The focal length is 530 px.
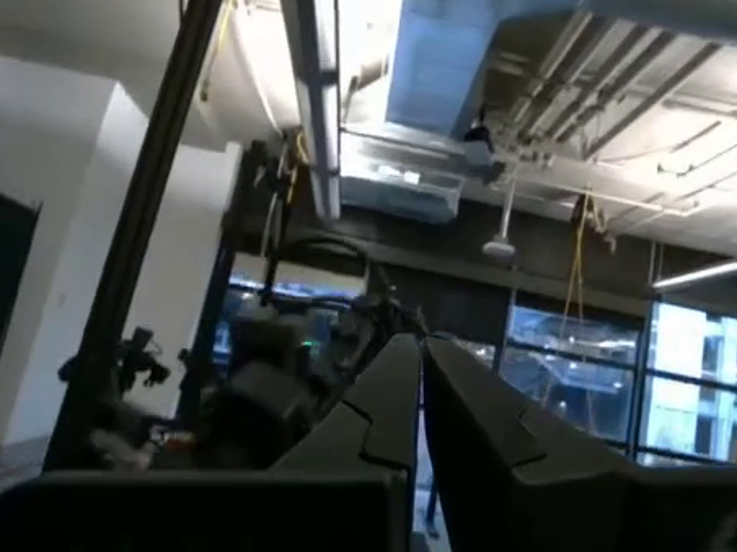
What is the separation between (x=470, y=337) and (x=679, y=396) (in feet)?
5.98

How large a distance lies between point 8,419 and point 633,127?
4603mm

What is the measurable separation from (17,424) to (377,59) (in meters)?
3.48

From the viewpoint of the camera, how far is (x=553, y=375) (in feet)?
14.69

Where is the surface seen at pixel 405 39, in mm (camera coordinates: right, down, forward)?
(175, -1110, 2465)

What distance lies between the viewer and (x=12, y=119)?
4.07 m

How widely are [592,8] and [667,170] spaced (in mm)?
2277

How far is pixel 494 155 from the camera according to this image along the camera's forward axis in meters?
3.45

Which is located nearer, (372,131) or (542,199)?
(372,131)

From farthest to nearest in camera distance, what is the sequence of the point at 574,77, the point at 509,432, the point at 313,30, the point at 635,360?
the point at 635,360 > the point at 574,77 > the point at 313,30 > the point at 509,432

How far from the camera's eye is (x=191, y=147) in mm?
4078

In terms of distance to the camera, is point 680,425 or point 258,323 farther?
point 680,425

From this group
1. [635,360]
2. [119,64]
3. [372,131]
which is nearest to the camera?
[372,131]

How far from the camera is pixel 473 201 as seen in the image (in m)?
4.80

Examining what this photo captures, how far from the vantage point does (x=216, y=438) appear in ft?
1.10

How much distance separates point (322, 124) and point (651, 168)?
7.781 ft

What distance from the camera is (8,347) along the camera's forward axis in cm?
379.7

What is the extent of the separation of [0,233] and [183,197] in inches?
51.37

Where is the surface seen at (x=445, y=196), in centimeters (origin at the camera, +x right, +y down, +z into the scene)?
(63.1, -64.7, 427.2)

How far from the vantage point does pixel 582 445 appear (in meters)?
0.06

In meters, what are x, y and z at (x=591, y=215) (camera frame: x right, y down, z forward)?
(1.921, -0.520, 4.500)

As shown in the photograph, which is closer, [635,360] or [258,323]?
[258,323]

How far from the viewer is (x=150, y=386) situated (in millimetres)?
2043
